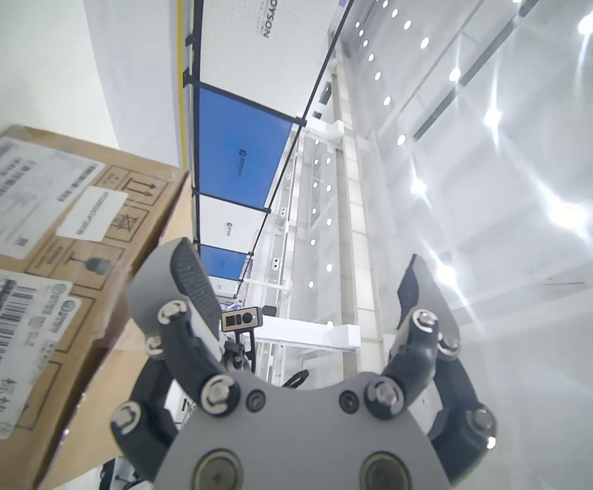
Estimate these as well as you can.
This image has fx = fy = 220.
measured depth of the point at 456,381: 0.07 metres
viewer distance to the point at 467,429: 0.06 metres
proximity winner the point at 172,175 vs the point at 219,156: The point at 172,175
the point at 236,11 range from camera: 1.54 metres
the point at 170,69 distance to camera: 1.63 metres
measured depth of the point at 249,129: 2.31 metres
